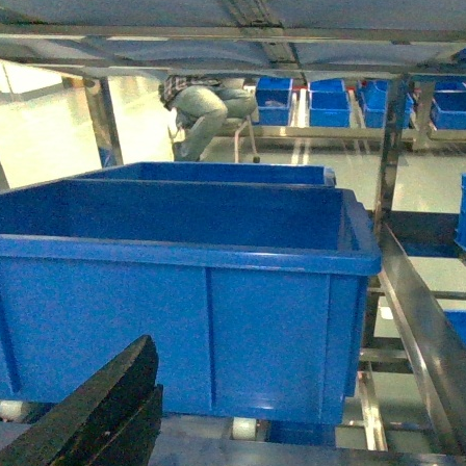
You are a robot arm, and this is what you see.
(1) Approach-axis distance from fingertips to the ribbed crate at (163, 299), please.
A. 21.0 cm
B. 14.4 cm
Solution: A. 21.0 cm
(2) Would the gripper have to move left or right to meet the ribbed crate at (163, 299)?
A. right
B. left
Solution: B. left
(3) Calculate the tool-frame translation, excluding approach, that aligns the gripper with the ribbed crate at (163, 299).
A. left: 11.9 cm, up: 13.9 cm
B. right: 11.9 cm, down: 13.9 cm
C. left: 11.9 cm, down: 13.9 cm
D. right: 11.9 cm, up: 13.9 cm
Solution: C. left: 11.9 cm, down: 13.9 cm
